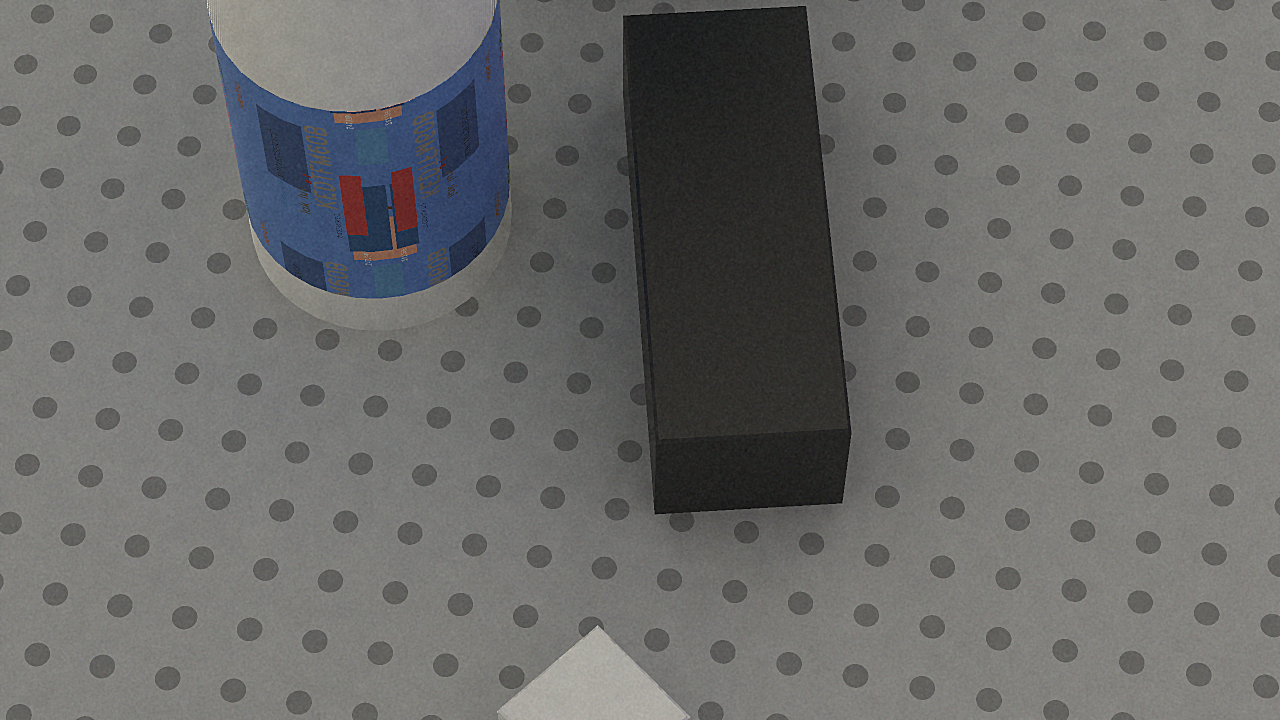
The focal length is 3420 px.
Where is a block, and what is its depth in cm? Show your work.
Location: (734, 262)
Edges: (636, 266), (831, 252)
Size in the image = √((831 - 636)² + (266 - 252)²) = 196 px
Actual size ≈ 4.2 cm
Depth = focal length · actual size / size in the image = 3420 · 4.2 / 196 = 73.3 cm
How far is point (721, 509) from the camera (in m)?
0.74
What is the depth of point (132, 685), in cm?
72.2
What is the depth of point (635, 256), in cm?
76.8
